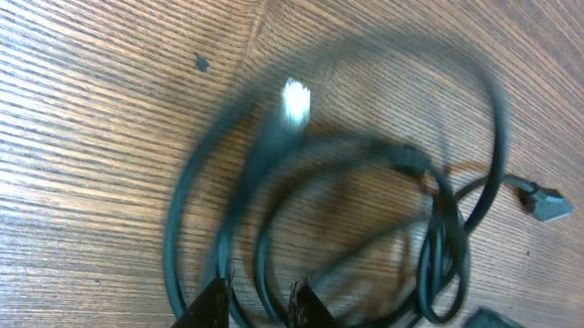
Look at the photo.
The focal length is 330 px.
How far must you still advance to be level with the metal-tipped plug located at column 295, row 95?
(a) 6.3 cm (b) 11.3 cm
Answer: (a)
On which side, left or right, of the fingers is the small plug located at column 545, row 204?
(a) right (b) left
Answer: (a)
With 20 cm more along my pointing direction, would I still be short of the small plug located at column 545, row 204?
(a) Yes (b) No
Answer: (b)
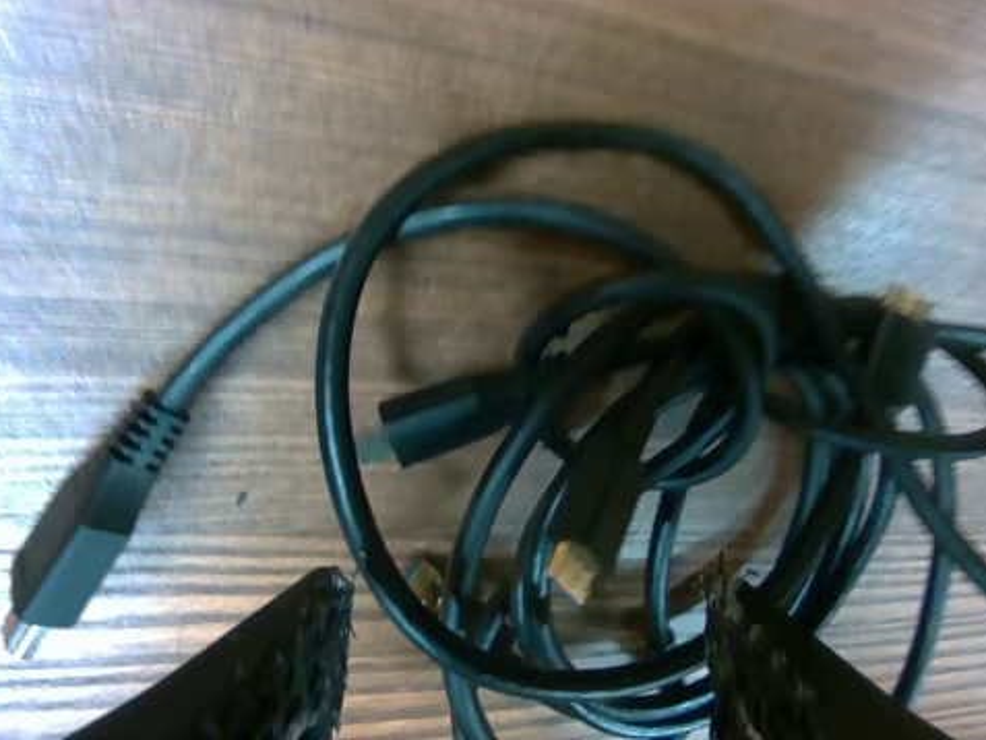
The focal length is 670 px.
How far must you still advance to be level with the plug located at column 79, row 534?
(a) 4.5 cm (b) 2.2 cm
Answer: (b)
On which side, left or right, of the fingers is the plug located at column 79, row 534?
(a) left (b) right
Answer: (a)
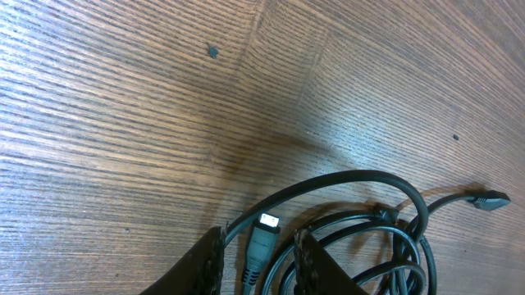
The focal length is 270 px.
How far must you still advance to be level with the small plug located at column 490, row 200?
(a) 5.9 cm (b) 12.3 cm (c) 1.4 cm (d) 2.9 cm
Answer: (b)
On which side, left or right, of the fingers is the small plug located at column 490, row 200?
(a) left (b) right
Answer: (b)
